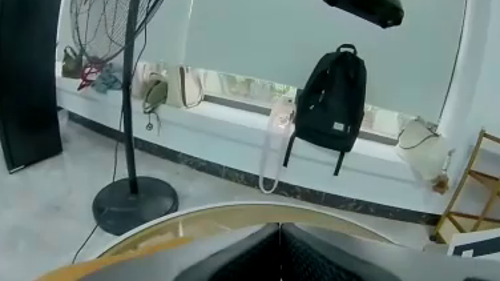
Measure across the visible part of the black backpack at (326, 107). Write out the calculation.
Physical size ≈ 33.6 cm
Edges: (295, 101), (363, 114)
Size in pixels = √((363 - 295)² + (114 - 101)²) = 69 px
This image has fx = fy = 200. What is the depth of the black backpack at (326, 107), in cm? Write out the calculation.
Distance from the camera = focal length × physical size / size in pixels = 200 × 33.6 / 69 = 97.4 cm
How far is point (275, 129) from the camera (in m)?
1.020
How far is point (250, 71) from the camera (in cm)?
111.7
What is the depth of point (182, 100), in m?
1.056
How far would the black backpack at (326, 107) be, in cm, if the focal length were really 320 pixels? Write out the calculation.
Distance from the camera = focal length × physical size / size in pixels = 320 × 33.6 / 69 = 155.8 cm
